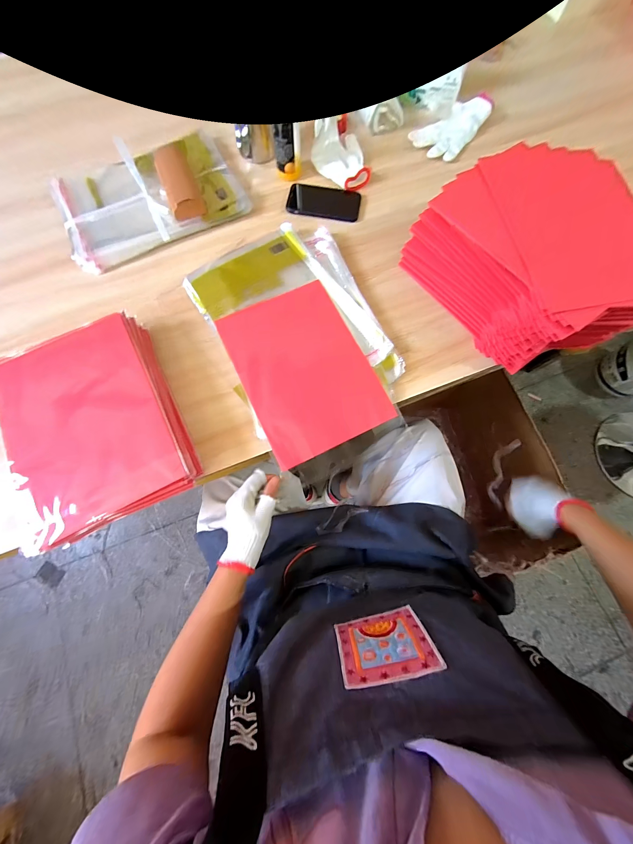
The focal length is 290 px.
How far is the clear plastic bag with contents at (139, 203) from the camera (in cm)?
58.3
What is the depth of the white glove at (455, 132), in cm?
65.1
